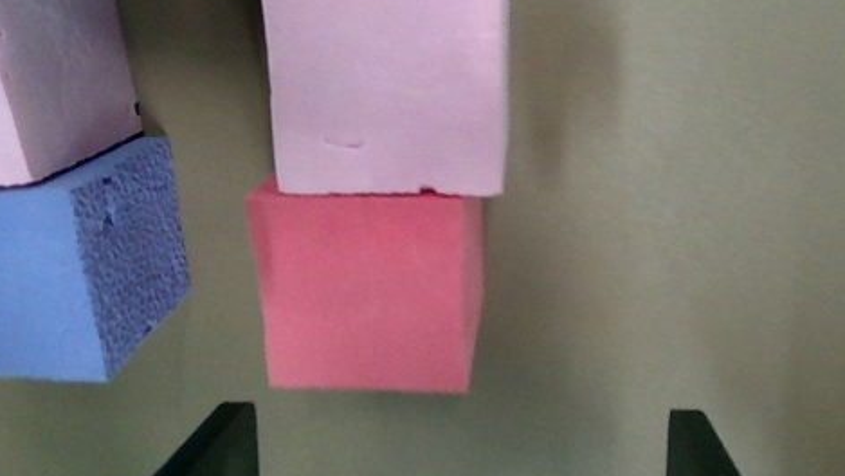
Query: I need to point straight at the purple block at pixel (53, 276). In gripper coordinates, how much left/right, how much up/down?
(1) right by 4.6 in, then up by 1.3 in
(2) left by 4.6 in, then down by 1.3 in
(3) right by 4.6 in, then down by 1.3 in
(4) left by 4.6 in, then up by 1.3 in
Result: 4
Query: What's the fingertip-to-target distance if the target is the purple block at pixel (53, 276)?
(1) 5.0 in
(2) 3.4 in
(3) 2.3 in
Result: 1
